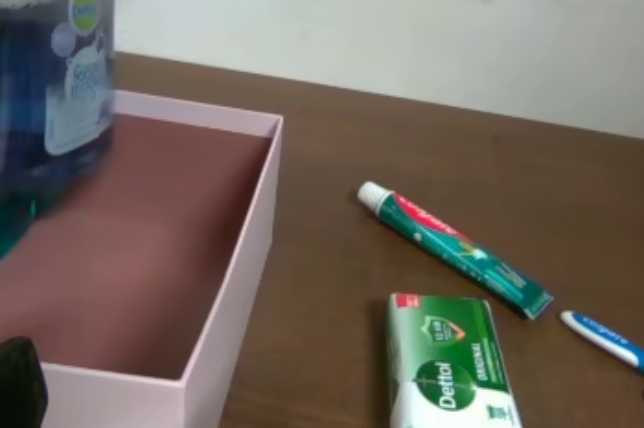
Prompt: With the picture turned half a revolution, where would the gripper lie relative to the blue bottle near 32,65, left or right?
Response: Left

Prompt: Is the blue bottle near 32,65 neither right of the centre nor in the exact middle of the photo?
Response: Yes

